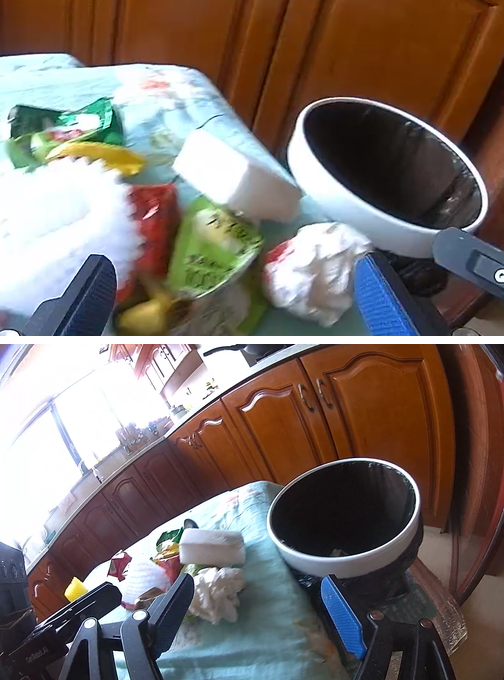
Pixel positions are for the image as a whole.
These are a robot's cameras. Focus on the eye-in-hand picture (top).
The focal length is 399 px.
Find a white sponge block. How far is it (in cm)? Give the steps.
Position in the image: (236, 175)
Opposite edges: (225, 208), (250, 157)
Size in pixels = sqrt((250 - 225)**2 + (208 - 157)**2) = 57 px
Real size ~ 3.0 cm
Depth = focal length * real size / size in pixels = 399 * 3.0 / 57 = 21.0 cm
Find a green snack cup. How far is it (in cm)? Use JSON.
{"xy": [213, 249], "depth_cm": 20.3}
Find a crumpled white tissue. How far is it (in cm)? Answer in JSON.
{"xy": [313, 271], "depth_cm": 18.8}
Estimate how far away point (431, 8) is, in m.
0.640
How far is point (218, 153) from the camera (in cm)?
21.2
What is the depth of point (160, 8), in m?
0.815
